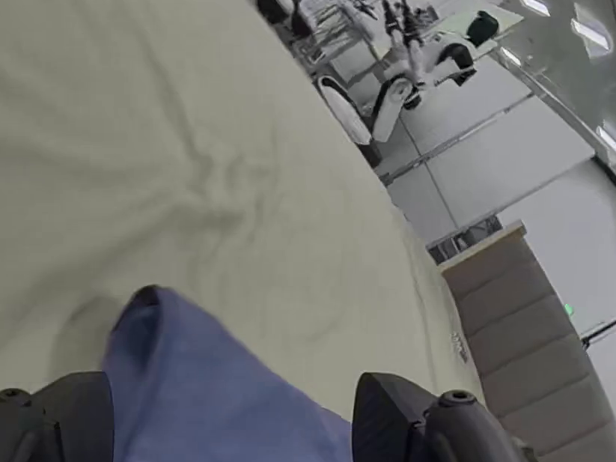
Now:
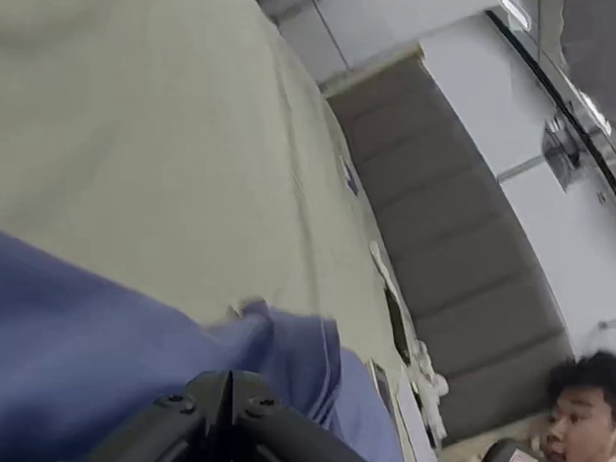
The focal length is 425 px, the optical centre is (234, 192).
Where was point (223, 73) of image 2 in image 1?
[390, 300]
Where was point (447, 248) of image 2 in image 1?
[537, 406]
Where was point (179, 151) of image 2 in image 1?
[384, 369]
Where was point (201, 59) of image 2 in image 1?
[380, 295]
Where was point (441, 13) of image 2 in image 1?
[545, 168]
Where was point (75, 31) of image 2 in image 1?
[345, 313]
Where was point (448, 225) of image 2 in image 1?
[540, 386]
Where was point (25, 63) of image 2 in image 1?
[340, 343]
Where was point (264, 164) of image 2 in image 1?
[413, 361]
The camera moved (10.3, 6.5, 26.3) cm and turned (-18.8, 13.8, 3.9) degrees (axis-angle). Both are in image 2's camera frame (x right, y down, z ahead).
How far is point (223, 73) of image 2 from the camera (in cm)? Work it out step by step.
Same point in image 1: (390, 300)
Lens distortion: too large to triangulate
Depth by eye ≈ 44.5 cm
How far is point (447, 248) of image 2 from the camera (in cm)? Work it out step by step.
Same point in image 1: (537, 406)
Lens distortion: too large to triangulate
Depth by eye ≈ 95.4 cm
